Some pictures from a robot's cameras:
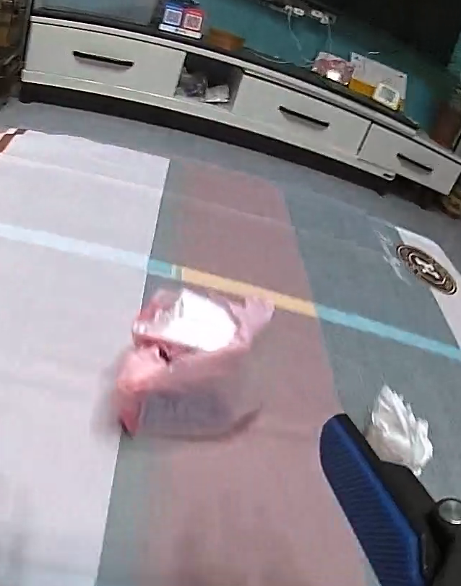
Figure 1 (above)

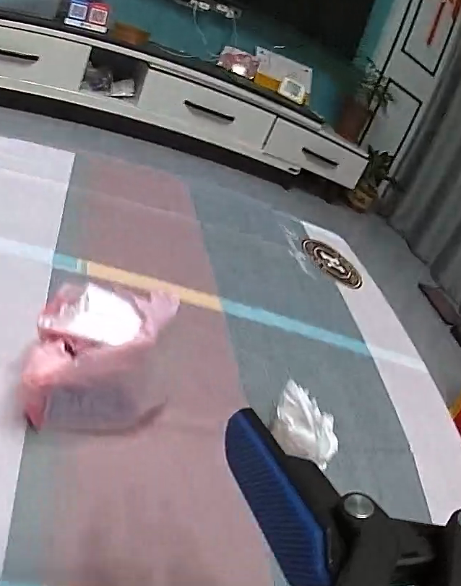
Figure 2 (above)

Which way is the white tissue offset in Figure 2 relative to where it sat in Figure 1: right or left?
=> Left
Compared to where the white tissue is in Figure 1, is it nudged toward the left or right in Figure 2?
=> Left
